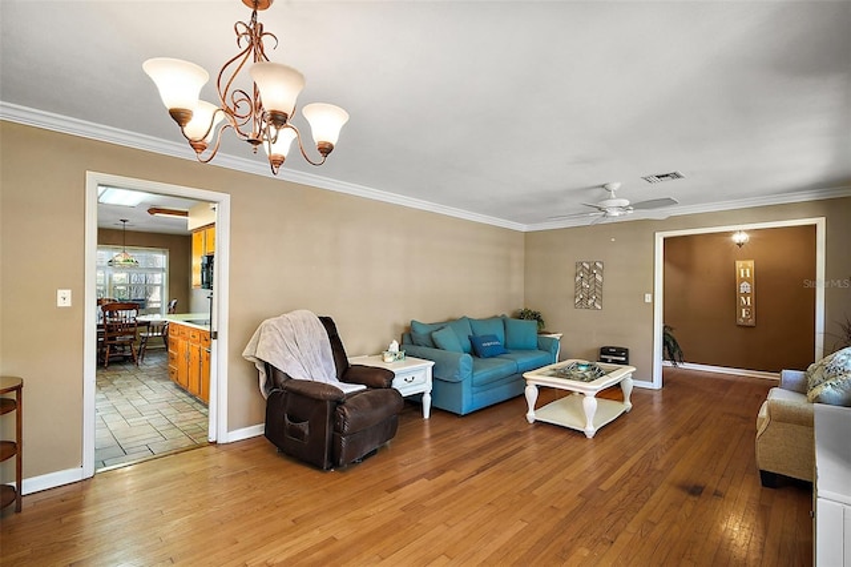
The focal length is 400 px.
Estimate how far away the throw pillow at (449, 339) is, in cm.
468.0
